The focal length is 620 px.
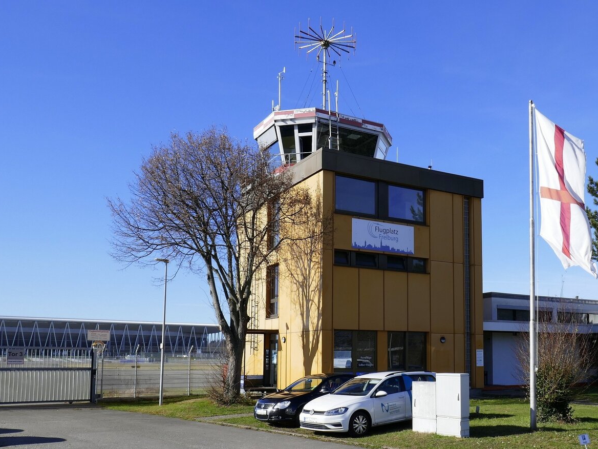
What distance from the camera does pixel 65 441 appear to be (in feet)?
49.8

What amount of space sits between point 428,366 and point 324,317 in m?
5.86

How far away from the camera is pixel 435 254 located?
2812 cm

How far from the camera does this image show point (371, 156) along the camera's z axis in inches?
1215

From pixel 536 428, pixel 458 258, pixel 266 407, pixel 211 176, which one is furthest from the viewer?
pixel 458 258

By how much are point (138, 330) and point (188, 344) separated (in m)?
6.33

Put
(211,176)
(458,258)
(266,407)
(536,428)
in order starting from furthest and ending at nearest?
(458,258) → (211,176) → (266,407) → (536,428)

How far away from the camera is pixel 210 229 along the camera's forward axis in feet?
80.9

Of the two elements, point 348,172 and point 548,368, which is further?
point 348,172

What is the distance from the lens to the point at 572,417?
15932 millimetres

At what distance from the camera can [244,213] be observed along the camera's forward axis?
24.7 metres

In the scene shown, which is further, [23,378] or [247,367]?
[247,367]

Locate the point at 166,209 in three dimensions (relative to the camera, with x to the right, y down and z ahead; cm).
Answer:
(-523, -57, 2440)

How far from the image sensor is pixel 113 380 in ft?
93.2

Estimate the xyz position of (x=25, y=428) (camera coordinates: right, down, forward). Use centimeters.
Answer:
(-790, 587, 1791)

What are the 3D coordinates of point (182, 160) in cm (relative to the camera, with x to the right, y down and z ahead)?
(-461, -253, 2441)

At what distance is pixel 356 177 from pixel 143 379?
13935 mm

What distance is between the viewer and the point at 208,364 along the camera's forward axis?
28.3 m

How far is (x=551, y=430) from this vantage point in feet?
47.5

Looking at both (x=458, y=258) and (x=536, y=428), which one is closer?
(x=536, y=428)

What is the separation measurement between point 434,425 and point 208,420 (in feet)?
26.9

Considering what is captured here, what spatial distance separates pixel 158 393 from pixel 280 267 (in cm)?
863

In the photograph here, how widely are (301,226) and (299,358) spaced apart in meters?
5.48
